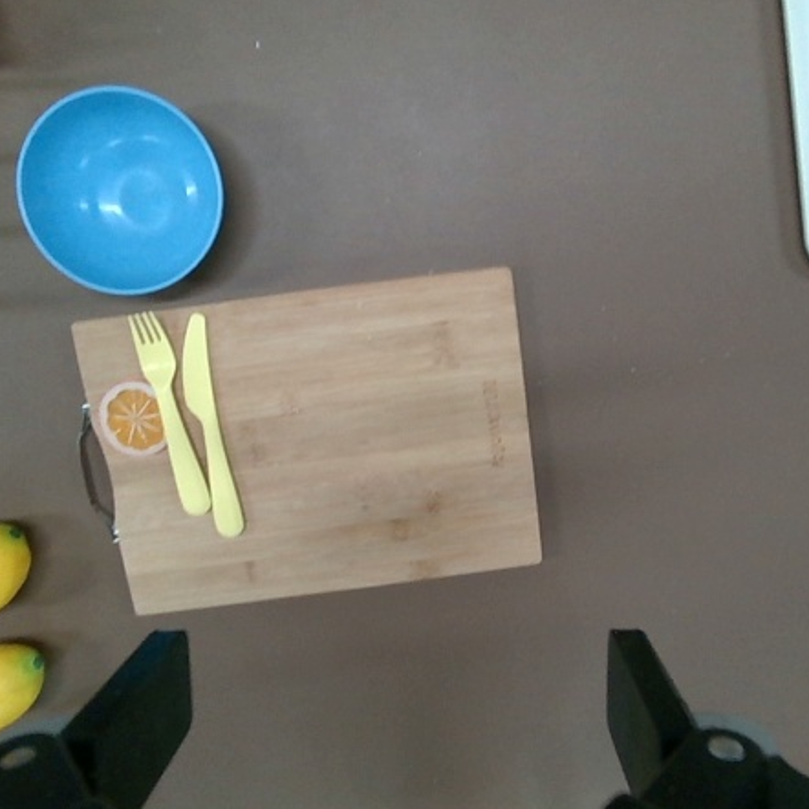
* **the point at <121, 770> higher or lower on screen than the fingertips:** lower
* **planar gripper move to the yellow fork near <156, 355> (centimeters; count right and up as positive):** -20.5, 4.6
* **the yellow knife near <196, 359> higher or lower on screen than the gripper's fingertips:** higher
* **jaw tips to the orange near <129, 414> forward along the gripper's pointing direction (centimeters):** 37.1
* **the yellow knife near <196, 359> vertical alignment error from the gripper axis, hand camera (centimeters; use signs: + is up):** 4.3
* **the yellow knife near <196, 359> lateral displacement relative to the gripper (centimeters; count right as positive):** -17.6
